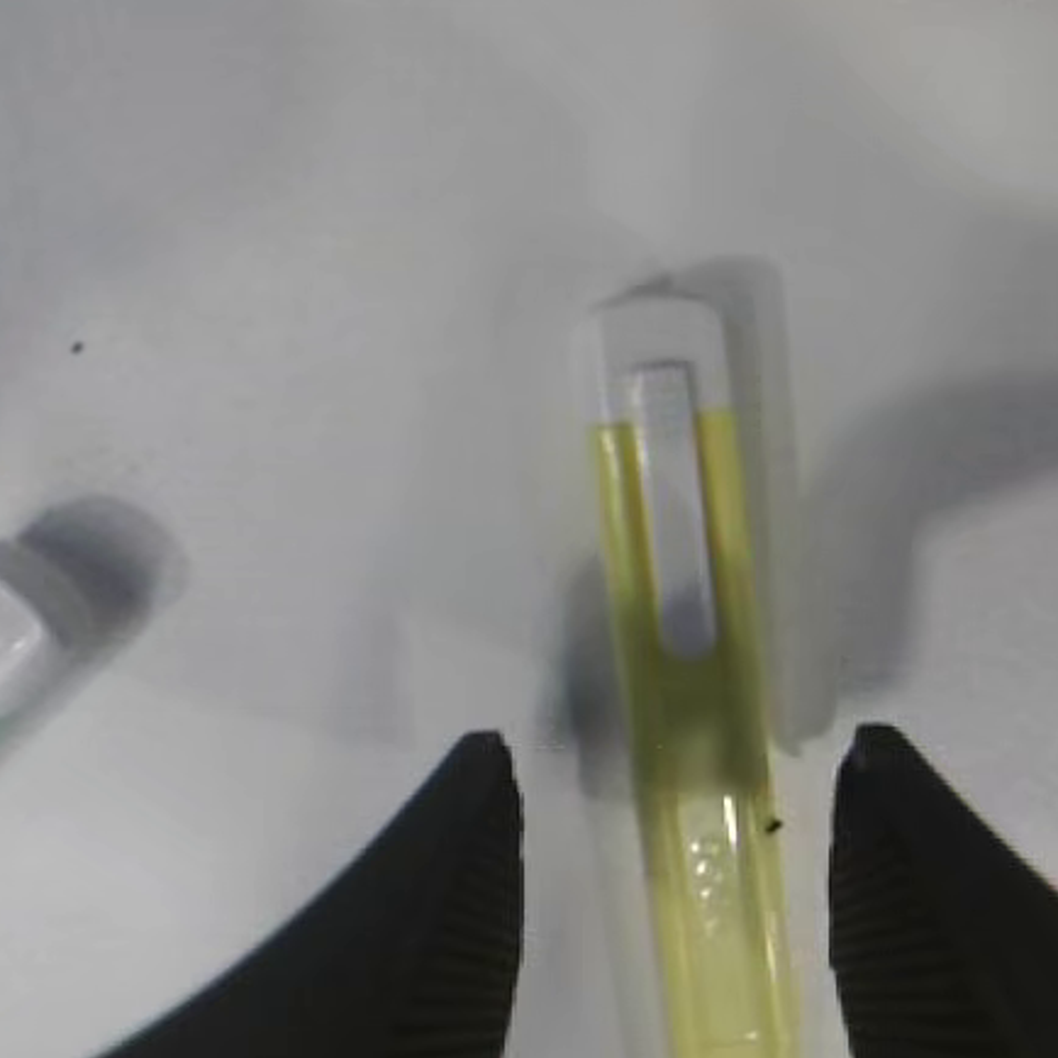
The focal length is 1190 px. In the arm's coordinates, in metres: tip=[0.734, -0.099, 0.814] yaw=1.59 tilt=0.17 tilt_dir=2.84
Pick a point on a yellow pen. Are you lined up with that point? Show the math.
Yellow pen: at (695, 781)
Going straight down, the gripper lands at: (661, 708)
Error right in the picture ~ 0.004 m
Error up in the picture ~ -0.009 m
Picture right, in the arm's axes = (cos(yaw), sin(yaw)) = (cos(1.59), sin(1.59)) = (-0.019, 1.000)
Picture up, in the arm's axes = (-sin(yaw), cos(yaw)) = (-1.000, -0.019)
Move = error right * picture right + error up * picture up = 0.004 * (-0.019, 1.000) + (-0.009) * (-1.000, -0.019) = (0.009, 0.004) m
Target = tip + move = (0.734, -0.099) + (0.009, 0.004) = (0.743, -0.095) m
Distance to move = sqrt(0.009**2 + 0.004**2) = 0.010 m
Lined up (within 0.02 m)? 0.010 < 0.02, so yes
